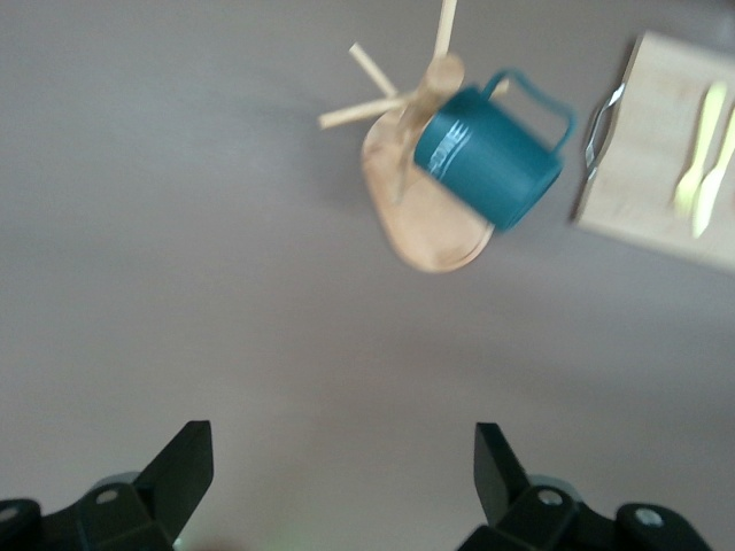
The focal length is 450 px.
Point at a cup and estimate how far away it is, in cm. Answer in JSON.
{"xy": [473, 148], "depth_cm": 33.5}
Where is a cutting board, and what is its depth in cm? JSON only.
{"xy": [626, 206], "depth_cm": 57.8}
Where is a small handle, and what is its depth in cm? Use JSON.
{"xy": [563, 109], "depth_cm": 56.7}
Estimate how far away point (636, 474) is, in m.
0.665
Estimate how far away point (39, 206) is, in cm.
56.9
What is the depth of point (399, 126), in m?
0.551
